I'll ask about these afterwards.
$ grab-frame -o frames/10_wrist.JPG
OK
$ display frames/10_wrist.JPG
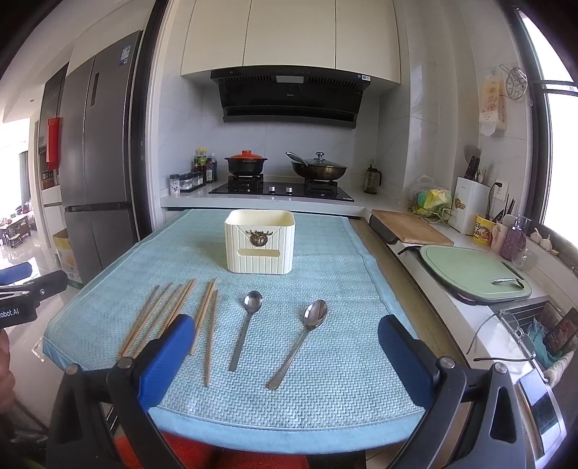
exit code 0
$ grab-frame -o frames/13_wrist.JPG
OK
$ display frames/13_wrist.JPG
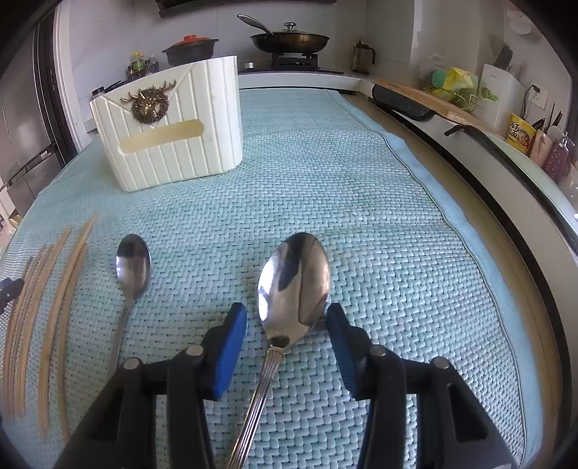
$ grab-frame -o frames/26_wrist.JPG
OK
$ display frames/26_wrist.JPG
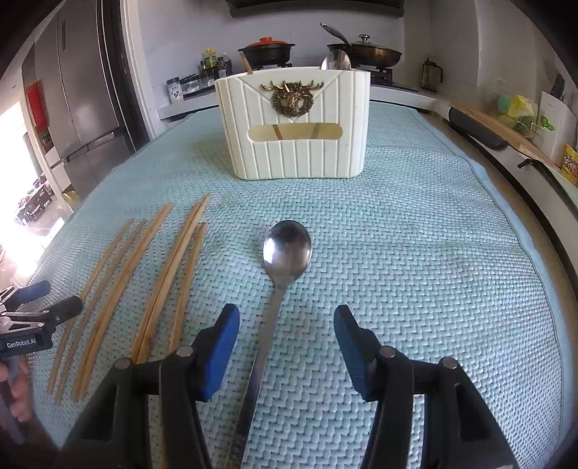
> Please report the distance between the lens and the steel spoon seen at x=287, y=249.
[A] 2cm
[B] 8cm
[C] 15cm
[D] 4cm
C
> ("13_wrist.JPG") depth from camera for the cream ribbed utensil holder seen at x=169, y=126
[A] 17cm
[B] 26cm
A
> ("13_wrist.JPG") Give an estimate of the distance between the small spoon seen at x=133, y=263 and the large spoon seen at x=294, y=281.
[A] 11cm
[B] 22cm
A
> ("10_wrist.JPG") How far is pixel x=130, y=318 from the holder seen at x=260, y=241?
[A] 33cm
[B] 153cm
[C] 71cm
A
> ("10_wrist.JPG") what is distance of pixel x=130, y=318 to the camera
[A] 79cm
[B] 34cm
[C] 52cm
B
